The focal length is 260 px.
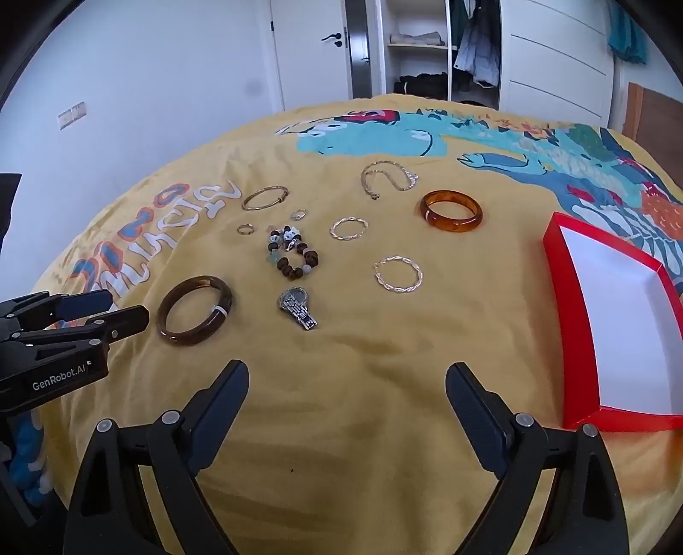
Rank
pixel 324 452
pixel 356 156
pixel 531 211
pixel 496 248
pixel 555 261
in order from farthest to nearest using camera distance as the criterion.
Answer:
1. pixel 356 156
2. pixel 531 211
3. pixel 496 248
4. pixel 555 261
5. pixel 324 452

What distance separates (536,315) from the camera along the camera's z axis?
16.9 cm

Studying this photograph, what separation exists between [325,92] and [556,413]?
2.13 metres

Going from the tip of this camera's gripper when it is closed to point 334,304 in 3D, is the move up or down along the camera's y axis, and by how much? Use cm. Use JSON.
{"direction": "up", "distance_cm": 2.7}

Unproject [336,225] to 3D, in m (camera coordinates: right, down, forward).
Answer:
(-0.012, -0.071, 0.275)

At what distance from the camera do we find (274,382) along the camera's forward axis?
153 millimetres

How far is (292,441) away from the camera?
127 mm

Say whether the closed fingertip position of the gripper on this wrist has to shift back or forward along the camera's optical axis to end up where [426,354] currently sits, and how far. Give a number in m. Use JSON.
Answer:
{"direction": "forward", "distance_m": 0.031}

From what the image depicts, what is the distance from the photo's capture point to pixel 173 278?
0.742 feet

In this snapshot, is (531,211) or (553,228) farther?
(531,211)

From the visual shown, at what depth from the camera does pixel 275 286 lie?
21.8 centimetres

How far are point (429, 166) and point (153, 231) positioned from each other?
0.42 meters

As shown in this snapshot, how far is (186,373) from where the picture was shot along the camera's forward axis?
0.508 ft

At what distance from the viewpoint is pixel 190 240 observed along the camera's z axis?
27.3 cm

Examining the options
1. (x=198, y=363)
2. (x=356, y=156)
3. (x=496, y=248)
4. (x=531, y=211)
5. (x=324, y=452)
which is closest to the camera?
(x=324, y=452)

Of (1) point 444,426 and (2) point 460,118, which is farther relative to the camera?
(2) point 460,118

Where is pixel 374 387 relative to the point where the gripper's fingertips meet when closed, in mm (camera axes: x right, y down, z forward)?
(15, 20, 20)

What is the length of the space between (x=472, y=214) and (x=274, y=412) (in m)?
0.28

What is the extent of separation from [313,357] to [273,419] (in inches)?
1.92

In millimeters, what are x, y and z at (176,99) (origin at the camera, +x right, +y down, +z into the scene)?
(-1099, -1233, 1073)

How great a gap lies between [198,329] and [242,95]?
225.9 cm

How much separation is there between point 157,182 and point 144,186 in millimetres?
55

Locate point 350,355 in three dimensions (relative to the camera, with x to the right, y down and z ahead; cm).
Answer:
(0.2, 4.1, 16.5)

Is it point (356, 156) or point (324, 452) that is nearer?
point (324, 452)

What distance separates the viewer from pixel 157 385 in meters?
0.15

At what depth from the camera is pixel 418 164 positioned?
35.9 cm

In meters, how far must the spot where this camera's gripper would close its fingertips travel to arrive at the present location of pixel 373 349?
0.04
